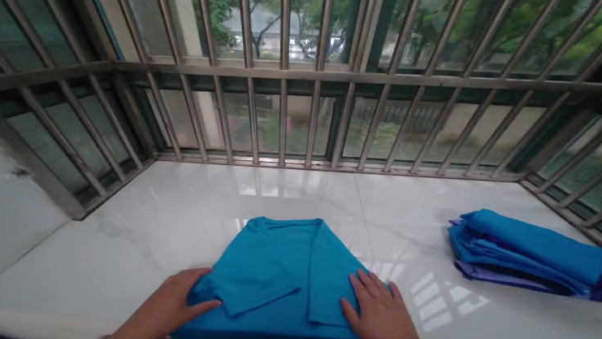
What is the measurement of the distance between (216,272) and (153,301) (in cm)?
14.9

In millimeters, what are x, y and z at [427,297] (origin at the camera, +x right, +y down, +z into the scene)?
(876, 1176, 1695)

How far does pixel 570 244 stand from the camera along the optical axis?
531mm

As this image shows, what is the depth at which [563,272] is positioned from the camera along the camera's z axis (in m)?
0.493

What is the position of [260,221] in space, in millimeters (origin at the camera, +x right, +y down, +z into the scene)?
(-113, 194, 689)

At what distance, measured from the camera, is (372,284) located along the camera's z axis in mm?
505

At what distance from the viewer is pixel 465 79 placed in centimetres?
73.1

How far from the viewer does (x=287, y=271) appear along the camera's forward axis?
1.793 feet

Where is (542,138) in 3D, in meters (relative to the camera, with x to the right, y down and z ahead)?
(0.835, -0.138, 0.907)

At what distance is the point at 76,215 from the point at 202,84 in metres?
0.627

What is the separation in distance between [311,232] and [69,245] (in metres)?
0.642

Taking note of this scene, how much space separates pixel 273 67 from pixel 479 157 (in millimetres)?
816

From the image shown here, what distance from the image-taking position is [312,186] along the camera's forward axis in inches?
45.16

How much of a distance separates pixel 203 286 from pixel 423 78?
87.8cm

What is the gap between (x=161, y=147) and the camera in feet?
3.380

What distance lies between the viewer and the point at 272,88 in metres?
0.802

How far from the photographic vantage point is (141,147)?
0.941m
